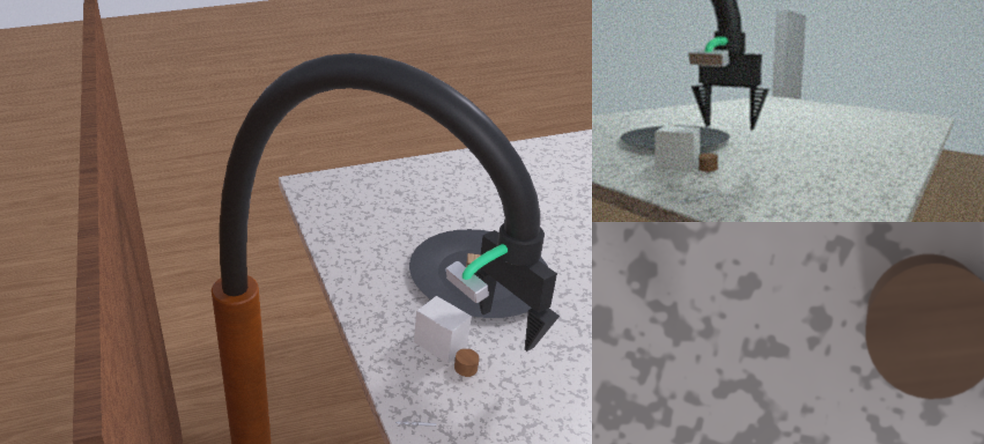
From the camera's point of view, is the spot at 650,415 more than 10cm away? Reply YES or NO. Answer: YES.
the depth at the cylinder located at 932,326? A rough figure will do. Answer: About 18cm.
From the camera's point of view, is the spot at 919,295 or the spot at 653,391 farther away? Answer: The spot at 653,391.
Quick one: depth of the spot at 894,413? A rough figure will do. Answer: About 21cm.
Camera distance of the spot at 657,294? A rough figure will do. Answer: About 21cm.
Estimate how far from the lens the spot at 833,429 is. A rough figure will do. Answer: About 22cm.
